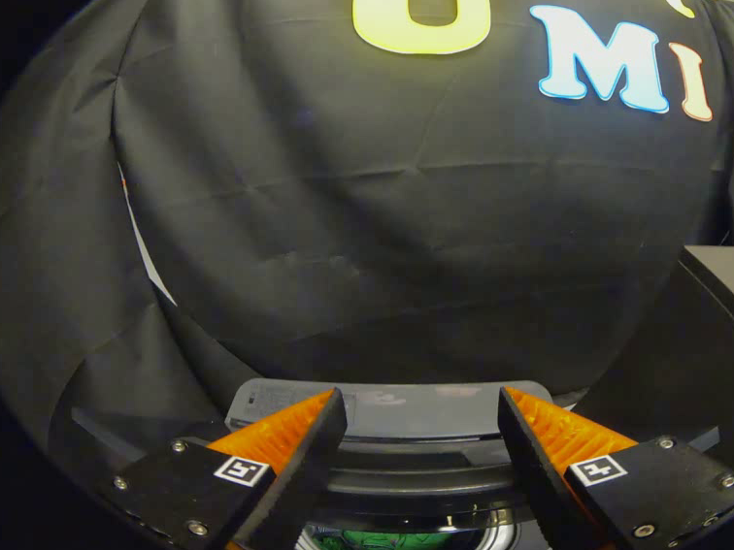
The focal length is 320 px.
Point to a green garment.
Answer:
(392, 545)

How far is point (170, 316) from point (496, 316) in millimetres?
785

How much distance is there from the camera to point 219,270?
618mm

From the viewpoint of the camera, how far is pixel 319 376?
83.7 cm

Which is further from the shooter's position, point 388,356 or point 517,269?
point 388,356

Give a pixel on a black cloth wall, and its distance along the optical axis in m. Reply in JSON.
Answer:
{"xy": [422, 224], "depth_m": 0.641}

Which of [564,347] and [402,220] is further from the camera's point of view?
[564,347]

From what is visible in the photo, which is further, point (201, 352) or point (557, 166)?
point (201, 352)

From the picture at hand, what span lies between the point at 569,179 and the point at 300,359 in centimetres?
82.3

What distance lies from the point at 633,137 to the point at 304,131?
0.74 metres

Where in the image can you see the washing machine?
(422, 470)

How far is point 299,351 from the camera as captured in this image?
0.78 m

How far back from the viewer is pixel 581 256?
0.67 metres

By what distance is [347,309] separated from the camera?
731mm

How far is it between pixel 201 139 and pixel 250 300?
395 millimetres

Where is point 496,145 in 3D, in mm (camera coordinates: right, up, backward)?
(251, 302, -555)

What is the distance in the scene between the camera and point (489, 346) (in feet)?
2.72

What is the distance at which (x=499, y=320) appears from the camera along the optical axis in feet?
2.55

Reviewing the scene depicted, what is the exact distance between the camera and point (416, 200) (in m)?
0.61

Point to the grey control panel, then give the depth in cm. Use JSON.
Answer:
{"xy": [406, 407], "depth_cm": 30.6}

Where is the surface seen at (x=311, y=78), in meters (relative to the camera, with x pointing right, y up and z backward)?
(-0.124, 0.405, -0.470)
